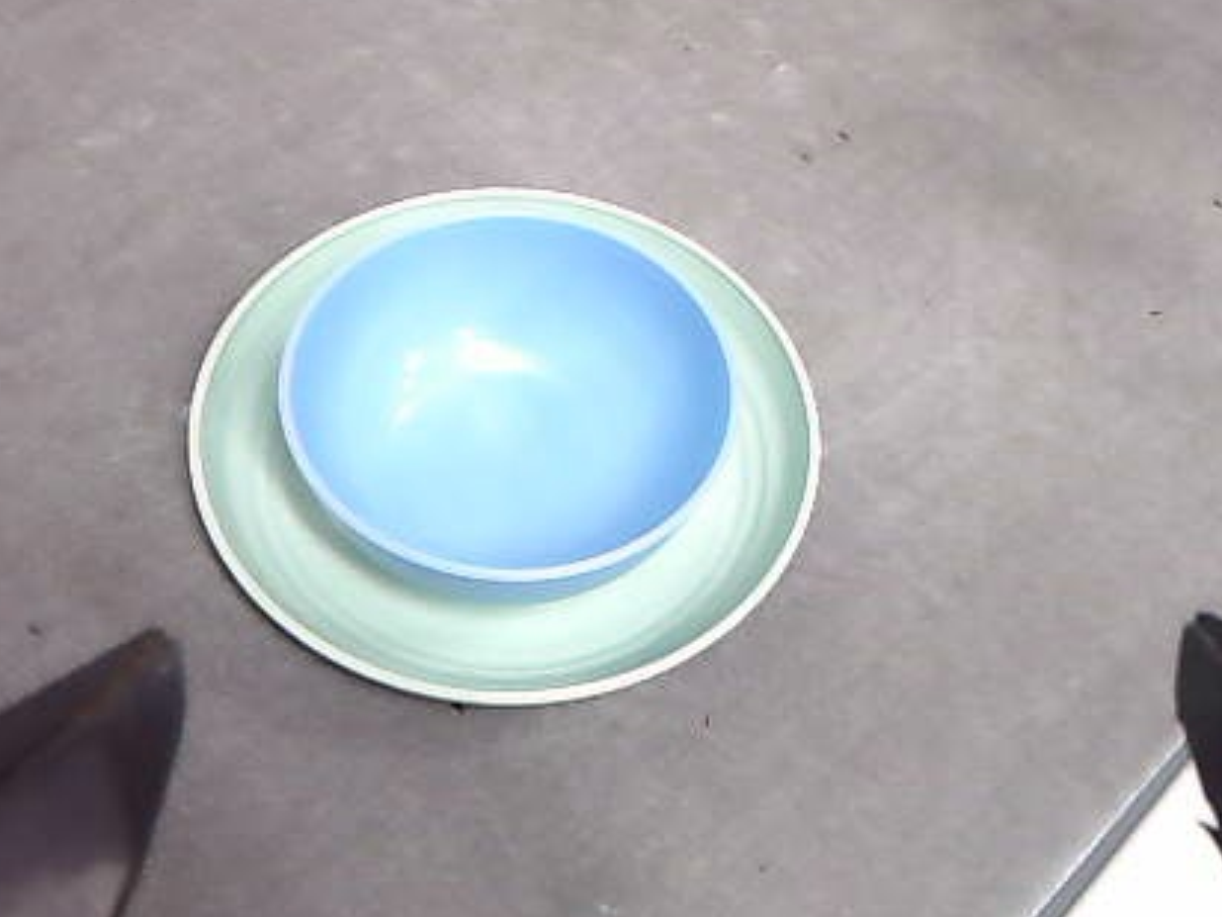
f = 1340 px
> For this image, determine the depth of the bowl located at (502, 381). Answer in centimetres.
The camera is 47.5 cm from the bowl located at (502, 381).
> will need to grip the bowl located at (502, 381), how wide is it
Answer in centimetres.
My estimate is 14.3 cm.
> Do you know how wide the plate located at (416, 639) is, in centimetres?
Best guess: 20.5 cm.
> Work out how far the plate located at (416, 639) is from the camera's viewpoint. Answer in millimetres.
Estimated at 406 mm.
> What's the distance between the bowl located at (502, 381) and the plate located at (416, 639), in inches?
Just about 4.1 in.
